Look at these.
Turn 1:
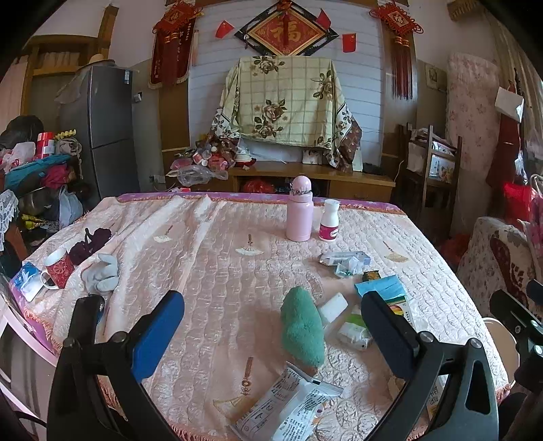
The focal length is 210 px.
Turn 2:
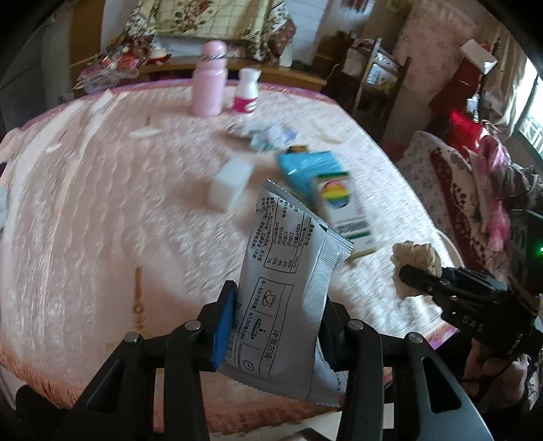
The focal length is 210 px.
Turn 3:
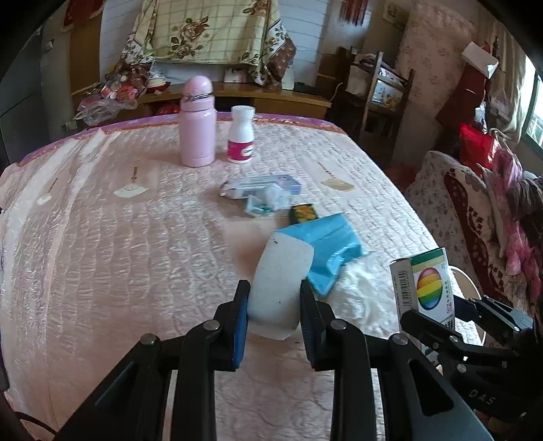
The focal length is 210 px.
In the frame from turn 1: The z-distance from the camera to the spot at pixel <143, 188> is 199 cm.
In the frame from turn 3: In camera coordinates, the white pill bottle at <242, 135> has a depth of 34 cm.
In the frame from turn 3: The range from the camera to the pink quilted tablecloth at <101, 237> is 23 cm.
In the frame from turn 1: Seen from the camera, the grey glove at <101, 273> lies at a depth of 35 cm.
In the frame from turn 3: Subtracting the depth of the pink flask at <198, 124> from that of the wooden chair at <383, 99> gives 79 cm.
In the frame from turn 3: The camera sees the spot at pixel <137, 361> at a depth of 5 cm.
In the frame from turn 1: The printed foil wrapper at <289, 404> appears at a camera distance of 17 cm.
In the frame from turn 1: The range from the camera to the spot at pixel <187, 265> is 46 cm.
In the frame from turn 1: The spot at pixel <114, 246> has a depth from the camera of 46 cm.
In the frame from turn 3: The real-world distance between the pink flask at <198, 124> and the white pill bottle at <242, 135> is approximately 8 cm.
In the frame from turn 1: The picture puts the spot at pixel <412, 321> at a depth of 25 cm.
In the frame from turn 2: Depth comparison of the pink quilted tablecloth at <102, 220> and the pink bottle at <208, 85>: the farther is the pink bottle.
